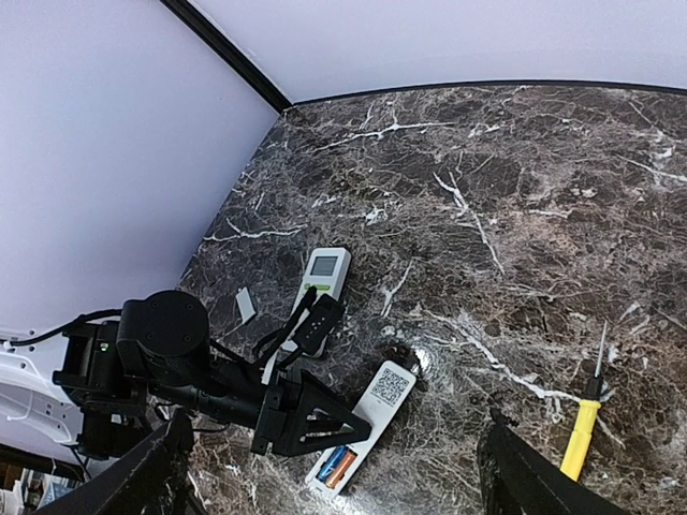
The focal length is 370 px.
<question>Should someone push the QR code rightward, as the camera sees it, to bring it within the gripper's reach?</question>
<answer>no</answer>
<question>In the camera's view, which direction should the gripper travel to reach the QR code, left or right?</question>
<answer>right</answer>
